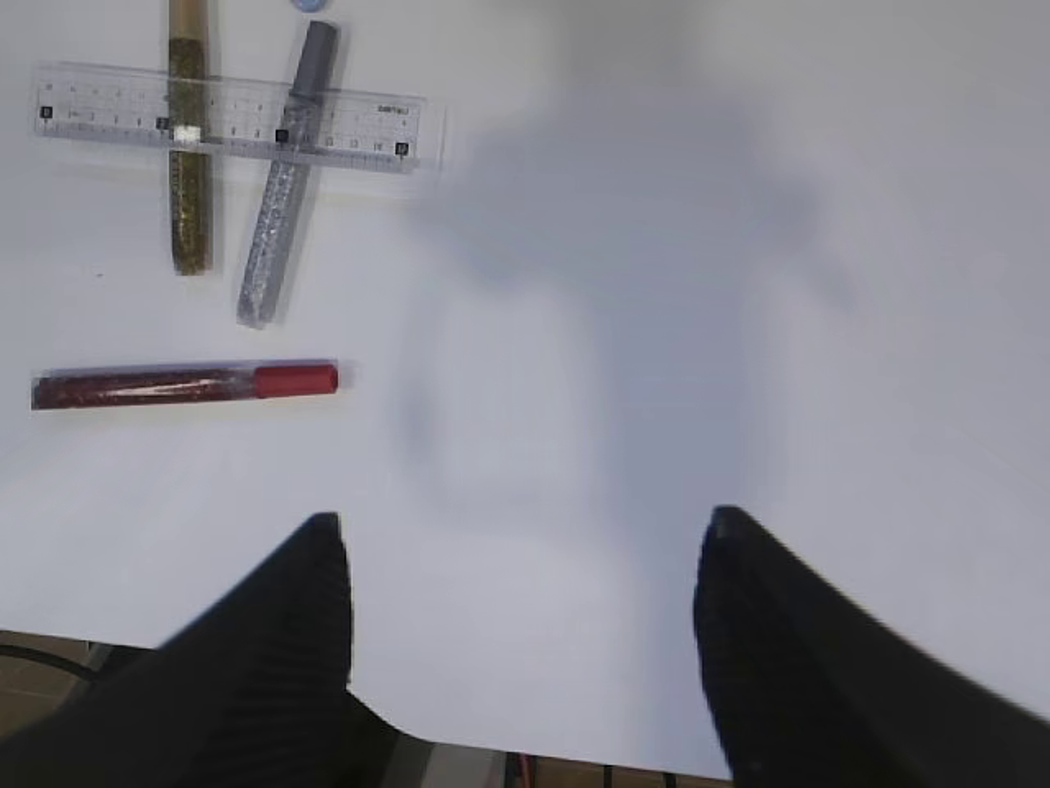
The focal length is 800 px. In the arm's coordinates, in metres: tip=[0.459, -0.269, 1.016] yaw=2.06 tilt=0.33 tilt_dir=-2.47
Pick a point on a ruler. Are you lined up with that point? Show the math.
Ruler: pixel (369, 132)
Going straight down, the gripper lands at: (543, 368)
Error right in the image ≈ -0.074 m
Error up in the image ≈ 0.101 m
Image right, in the arm's axes = (cos(yaw), sin(yaw)) = (cos(2.06), sin(2.06)) = (-0.470, 0.883)
Image up, in the arm's axes = (-sin(yaw), cos(yaw)) = (-0.883, -0.470)
Move = error right × image right + error up × image up = -0.074 × (-0.470, 0.883) + 0.101 × (-0.883, -0.470) = (-0.054, -0.113) m
New position = tip + move = (0.459, -0.269) + (-0.054, -0.113) = (0.405, -0.382) m
Distance to move = √((-0.054)² + (-0.113)²) = 0.125 m
Lined up (within 0.02 m)? 0.125 ≥ 0.02, so no
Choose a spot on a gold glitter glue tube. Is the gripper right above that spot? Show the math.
Gold glitter glue tube: pixel (187, 28)
Going straight down, the gripper lands at: (543, 368)
Error right in the image ≈ -0.150 m
Error up in the image ≈ 0.143 m
Image right, in the arm's axes = (cos(yaw), sin(yaw)) = (cos(2.06), sin(2.06)) = (-0.470, 0.883)
Image up, in the arm's axes = (-sin(yaw), cos(yaw)) = (-0.883, -0.470)
Move = error right × image right + error up × image up = -0.150 × (-0.470, 0.883) + 0.143 × (-0.883, -0.470) = (-0.056, -0.200) m
New position = tip + move = (0.459, -0.269) + (-0.056, -0.200) = (0.403, -0.469) m
Distance to move = √((-0.056)² + (-0.200)²) = 0.208 m
Lined up (within 0.02 m)? 0.208 ≥ 0.02, so no
